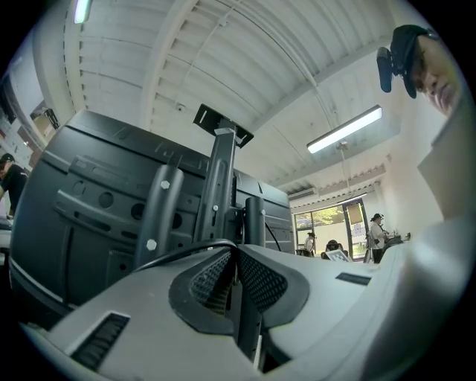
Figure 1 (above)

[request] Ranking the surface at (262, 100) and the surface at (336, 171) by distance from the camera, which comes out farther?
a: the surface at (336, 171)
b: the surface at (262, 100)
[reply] a: the surface at (336, 171)
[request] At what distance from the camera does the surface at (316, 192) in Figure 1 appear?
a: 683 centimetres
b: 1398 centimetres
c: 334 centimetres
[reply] c: 334 centimetres
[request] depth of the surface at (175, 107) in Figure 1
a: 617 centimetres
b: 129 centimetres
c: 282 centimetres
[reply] b: 129 centimetres
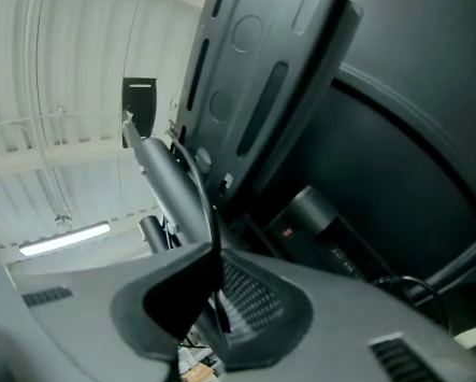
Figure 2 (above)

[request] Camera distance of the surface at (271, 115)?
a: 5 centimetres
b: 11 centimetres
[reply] b: 11 centimetres
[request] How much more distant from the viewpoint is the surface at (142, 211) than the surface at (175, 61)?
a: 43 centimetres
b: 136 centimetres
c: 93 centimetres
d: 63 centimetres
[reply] b: 136 centimetres
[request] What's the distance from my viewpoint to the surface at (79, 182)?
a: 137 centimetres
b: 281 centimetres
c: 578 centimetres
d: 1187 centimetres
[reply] a: 137 centimetres
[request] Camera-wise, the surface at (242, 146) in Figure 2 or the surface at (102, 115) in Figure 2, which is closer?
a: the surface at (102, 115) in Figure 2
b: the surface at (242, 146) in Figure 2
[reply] b: the surface at (242, 146) in Figure 2
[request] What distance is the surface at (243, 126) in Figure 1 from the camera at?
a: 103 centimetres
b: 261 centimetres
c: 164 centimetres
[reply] c: 164 centimetres
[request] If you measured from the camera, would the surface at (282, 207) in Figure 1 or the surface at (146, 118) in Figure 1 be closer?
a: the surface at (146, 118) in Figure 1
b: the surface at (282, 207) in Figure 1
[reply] b: the surface at (282, 207) in Figure 1
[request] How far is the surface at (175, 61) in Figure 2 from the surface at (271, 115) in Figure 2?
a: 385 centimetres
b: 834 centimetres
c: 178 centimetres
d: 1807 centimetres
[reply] c: 178 centimetres
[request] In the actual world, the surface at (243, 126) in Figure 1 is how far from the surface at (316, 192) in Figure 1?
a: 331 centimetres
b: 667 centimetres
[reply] a: 331 centimetres
